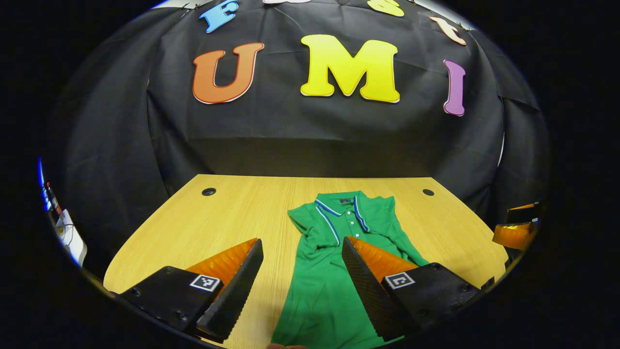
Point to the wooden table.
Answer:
(232,213)

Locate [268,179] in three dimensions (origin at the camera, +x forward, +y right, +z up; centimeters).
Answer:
(55.0, -14.8, -1.1)

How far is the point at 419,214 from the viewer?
0.37 metres

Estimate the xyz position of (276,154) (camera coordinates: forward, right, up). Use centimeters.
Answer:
(50.7, -11.1, 8.4)

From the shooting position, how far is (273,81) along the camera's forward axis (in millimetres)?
378

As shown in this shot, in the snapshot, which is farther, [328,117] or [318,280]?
[328,117]

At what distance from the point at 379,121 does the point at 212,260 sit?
1.755 feet

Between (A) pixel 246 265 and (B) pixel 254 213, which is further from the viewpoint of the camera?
(B) pixel 254 213

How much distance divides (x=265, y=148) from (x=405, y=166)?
534 millimetres

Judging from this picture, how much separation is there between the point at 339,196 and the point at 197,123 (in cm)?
57.8

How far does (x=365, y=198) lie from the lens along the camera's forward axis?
438mm

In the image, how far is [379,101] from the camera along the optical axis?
40.1 cm

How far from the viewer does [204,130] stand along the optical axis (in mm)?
447

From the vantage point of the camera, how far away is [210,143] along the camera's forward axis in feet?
1.56

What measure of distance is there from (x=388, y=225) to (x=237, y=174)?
0.54 meters

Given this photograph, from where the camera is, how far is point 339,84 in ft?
1.24

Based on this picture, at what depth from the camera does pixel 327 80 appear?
1.235 feet

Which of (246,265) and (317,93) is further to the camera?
(317,93)

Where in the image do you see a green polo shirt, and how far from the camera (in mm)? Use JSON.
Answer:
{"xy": [329, 271], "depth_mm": 231}
